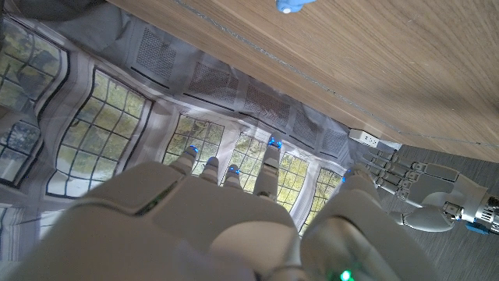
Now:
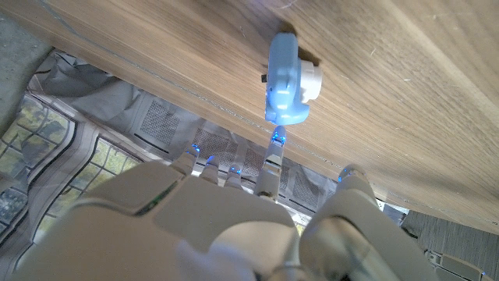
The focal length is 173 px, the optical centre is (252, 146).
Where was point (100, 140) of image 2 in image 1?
[98, 72]
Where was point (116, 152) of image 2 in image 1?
[116, 86]
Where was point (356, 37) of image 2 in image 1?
out of view
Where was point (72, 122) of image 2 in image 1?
[64, 52]
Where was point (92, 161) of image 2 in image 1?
[93, 96]
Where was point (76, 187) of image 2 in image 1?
[83, 120]
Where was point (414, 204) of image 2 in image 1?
[407, 136]
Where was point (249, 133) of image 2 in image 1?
[251, 65]
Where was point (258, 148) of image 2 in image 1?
[259, 84]
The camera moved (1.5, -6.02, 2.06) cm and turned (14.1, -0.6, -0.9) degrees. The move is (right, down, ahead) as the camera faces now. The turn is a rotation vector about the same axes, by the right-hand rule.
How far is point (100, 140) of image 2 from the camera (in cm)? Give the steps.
Match in image 1: (98, 72)
Lens distortion: small, but non-square pixels can throw off triangulation
Depth by eye ≈ 52.8 cm
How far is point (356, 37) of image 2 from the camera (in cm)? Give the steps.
Match in image 1: out of view, so can't triangulate
Depth by eye ≈ 12.3 cm
